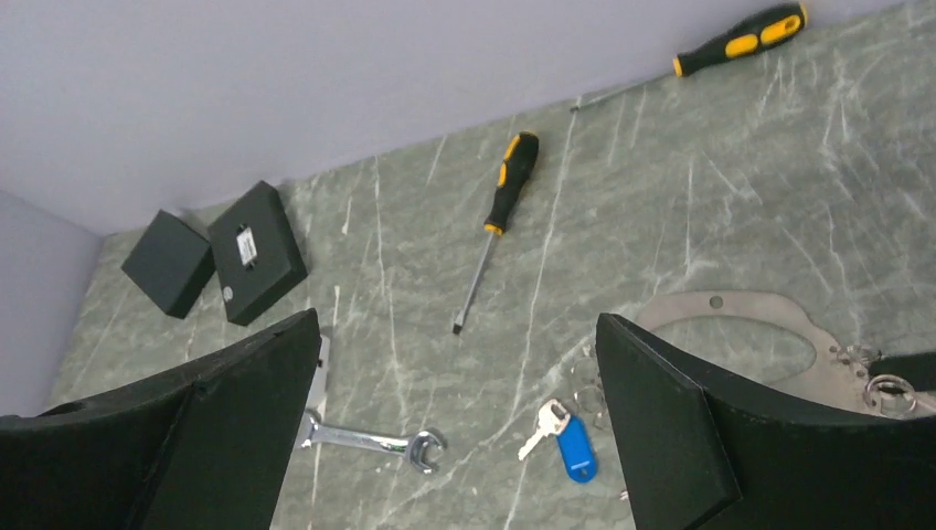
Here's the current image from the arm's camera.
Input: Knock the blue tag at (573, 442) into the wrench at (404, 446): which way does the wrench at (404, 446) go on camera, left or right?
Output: Left
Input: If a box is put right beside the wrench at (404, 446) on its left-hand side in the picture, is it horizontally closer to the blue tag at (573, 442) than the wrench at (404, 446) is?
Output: No
